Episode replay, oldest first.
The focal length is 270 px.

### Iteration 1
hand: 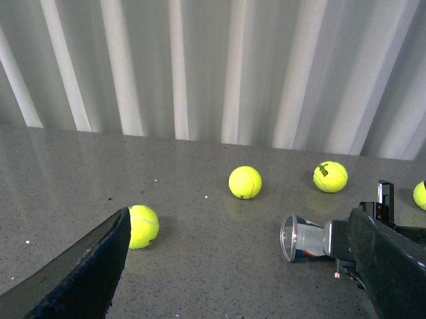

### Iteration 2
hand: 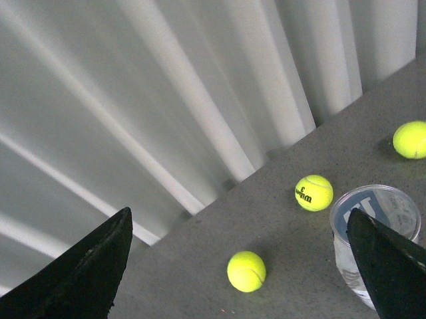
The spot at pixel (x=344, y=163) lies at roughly 57 cm from the camera.
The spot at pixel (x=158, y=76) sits 49 cm from the camera.
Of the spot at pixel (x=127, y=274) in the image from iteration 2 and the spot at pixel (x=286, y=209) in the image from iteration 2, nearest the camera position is the spot at pixel (x=286, y=209) in the image from iteration 2.
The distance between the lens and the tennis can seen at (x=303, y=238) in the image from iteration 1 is 39 cm.
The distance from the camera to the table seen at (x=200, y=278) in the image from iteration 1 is 39 cm.
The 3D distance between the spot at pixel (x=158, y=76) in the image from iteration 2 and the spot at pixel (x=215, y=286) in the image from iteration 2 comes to 41 cm.
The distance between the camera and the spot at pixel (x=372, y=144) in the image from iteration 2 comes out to 56 cm.
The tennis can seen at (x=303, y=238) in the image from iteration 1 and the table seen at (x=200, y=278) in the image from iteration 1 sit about 16 cm from each other.
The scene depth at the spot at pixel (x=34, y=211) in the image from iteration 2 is 52 cm.
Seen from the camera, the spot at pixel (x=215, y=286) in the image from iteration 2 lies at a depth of 51 cm.
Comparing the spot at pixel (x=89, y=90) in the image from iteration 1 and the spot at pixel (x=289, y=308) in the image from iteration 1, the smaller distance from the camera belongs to the spot at pixel (x=289, y=308) in the image from iteration 1.
